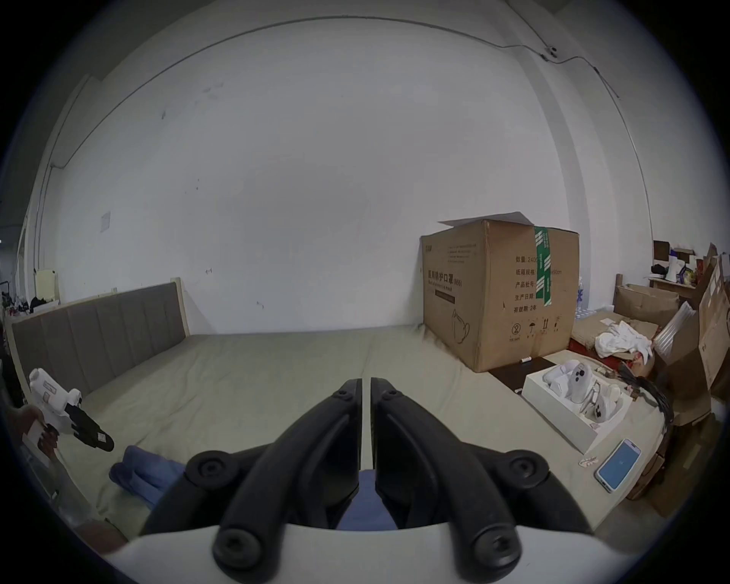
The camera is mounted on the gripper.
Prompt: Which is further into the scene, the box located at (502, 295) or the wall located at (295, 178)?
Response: wall

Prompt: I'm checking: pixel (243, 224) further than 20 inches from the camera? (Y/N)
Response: Y

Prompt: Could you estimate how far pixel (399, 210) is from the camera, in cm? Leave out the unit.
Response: 112.5

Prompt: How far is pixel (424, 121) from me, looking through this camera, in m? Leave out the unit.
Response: 1.043

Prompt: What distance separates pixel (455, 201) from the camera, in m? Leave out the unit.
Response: 1.129

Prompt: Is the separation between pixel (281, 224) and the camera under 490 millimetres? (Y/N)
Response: N

